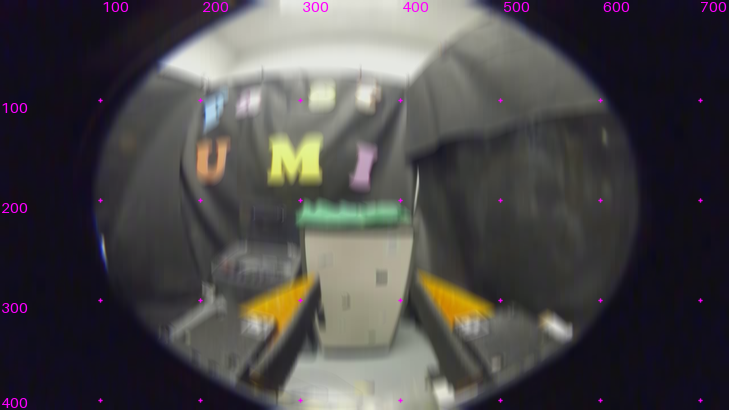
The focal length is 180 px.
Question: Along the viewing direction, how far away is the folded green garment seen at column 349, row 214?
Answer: Approximately 600mm.

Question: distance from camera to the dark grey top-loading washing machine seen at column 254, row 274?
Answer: Around 556mm.

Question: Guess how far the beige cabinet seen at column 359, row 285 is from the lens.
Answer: Roughly 563mm.

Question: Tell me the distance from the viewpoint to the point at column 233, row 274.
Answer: The camera is 506mm from the point at column 233, row 274.

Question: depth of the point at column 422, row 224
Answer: Around 1111mm.

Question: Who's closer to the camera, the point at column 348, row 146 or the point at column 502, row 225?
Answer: The point at column 502, row 225, I think.

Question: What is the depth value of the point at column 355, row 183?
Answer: The camera is 1204mm from the point at column 355, row 183.

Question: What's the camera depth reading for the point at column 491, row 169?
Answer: The depth is 586mm.

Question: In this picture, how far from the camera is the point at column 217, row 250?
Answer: It's roughly 1021mm from the lens.

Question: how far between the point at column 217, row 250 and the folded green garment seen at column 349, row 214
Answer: Roughly 1260mm.

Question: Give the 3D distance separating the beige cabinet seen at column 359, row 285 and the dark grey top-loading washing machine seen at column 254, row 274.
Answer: Looks like 405mm.

